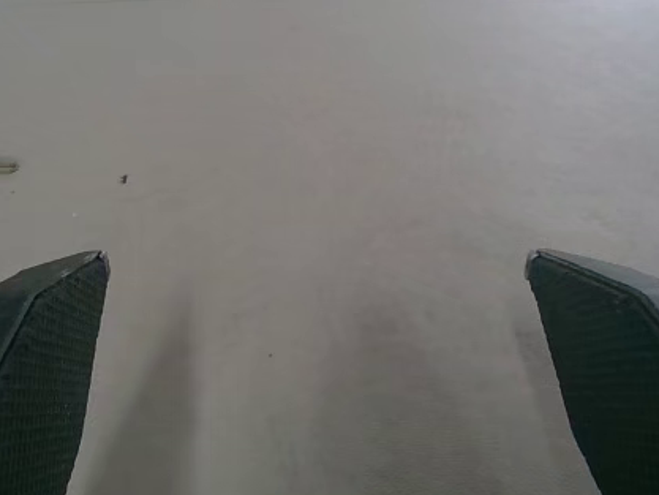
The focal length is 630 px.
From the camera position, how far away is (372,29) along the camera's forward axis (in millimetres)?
239

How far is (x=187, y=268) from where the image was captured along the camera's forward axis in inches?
5.63

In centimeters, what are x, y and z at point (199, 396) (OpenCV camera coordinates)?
(-2.5, 2.8, 11.7)

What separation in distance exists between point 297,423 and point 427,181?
0.258 feet

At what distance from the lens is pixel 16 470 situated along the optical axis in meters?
0.06

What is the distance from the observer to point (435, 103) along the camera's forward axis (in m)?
0.20

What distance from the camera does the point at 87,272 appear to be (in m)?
0.09

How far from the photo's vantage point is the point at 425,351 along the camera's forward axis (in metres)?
0.12

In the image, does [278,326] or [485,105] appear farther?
[485,105]

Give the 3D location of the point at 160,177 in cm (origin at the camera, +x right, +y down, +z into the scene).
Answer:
(-4.7, -1.9, 16.9)

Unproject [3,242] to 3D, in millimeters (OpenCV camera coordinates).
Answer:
(-82, -1, 150)

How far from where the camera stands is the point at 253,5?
0.858 feet

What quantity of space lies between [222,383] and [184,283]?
0.097 feet

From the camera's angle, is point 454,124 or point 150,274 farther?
point 454,124

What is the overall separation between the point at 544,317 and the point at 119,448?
0.253 feet

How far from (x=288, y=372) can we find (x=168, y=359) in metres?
0.03

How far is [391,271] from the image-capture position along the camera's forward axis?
14.2 cm

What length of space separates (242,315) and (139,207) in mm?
48

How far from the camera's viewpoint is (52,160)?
7.02 inches

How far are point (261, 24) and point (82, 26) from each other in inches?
3.08

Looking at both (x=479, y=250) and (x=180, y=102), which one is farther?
(x=180, y=102)
